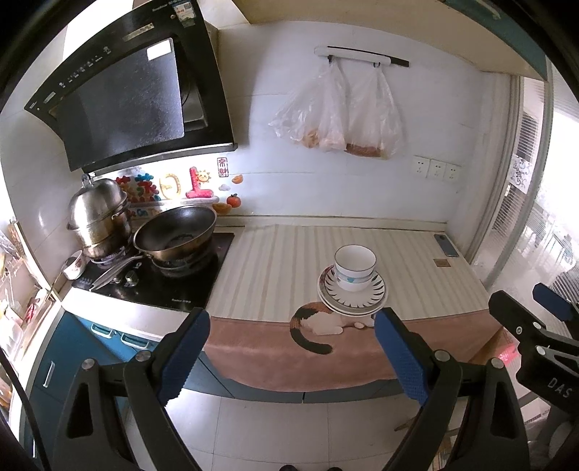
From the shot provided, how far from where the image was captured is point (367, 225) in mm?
928

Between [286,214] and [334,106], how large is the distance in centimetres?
47.9

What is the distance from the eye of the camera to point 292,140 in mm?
665

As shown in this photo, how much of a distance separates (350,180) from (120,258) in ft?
3.26

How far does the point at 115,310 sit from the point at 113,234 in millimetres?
298

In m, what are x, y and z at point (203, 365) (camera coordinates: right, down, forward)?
(-0.290, 0.389, 0.610)

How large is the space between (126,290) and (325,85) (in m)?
0.96

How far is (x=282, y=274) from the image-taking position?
2.343 ft

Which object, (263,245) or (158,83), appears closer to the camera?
(158,83)

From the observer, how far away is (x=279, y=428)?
877mm

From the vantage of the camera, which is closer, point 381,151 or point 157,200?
point 381,151

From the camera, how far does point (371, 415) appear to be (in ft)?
2.98

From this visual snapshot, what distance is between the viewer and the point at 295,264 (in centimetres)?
75.3

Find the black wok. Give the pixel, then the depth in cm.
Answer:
(176, 232), 75.9 cm

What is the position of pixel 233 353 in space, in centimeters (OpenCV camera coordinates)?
(-14.9, 26.9, 49.9)

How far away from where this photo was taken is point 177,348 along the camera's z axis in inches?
3.02

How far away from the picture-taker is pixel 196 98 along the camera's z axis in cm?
53.1
